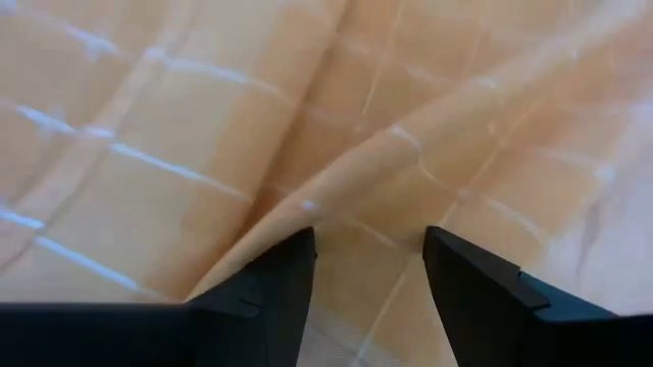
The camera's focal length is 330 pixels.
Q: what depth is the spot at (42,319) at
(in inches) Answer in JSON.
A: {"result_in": 1.4}
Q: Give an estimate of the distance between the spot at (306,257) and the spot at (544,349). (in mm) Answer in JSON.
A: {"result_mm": 56}
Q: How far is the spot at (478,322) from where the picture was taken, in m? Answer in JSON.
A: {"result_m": 0.071}
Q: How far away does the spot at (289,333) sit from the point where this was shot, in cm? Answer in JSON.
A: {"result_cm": 7.7}
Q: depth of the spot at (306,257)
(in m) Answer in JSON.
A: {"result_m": 0.091}
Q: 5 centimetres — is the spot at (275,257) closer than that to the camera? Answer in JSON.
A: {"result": false}
